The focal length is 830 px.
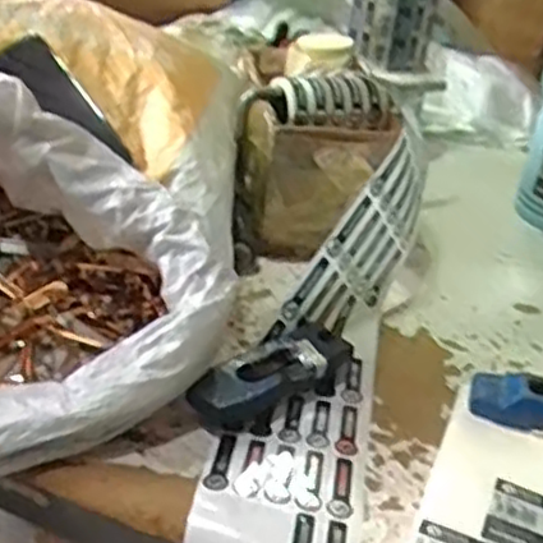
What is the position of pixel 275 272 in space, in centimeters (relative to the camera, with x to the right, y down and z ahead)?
(0.3, 0.1, 75.0)

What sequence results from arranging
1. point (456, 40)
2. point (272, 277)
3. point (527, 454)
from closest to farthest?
point (527, 454) → point (272, 277) → point (456, 40)

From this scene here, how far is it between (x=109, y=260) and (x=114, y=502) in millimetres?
238

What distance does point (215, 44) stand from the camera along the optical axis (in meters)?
1.139

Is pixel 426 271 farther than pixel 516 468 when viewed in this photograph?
Yes

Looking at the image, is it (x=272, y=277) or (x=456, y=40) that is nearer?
(x=272, y=277)

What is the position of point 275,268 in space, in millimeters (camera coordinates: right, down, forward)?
(3, -2, 758)

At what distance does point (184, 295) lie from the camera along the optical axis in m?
0.564

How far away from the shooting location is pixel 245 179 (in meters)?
0.831

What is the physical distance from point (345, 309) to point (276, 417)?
13.6 cm

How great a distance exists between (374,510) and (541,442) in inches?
5.76

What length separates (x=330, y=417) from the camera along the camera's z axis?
1.899 ft

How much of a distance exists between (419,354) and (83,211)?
28.6 cm

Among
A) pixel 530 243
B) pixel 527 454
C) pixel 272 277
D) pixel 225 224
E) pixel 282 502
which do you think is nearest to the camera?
pixel 282 502

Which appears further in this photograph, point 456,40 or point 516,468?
point 456,40

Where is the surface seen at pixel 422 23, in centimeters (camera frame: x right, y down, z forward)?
(16.7, -27.6, 95.2)

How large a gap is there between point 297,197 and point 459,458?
0.962 ft

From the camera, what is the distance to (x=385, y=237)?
0.683m

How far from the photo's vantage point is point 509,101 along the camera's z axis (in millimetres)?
1184

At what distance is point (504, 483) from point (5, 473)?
30.9cm

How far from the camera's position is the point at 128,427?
0.519m

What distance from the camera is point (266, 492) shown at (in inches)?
19.74

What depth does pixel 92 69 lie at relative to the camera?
74.0 centimetres
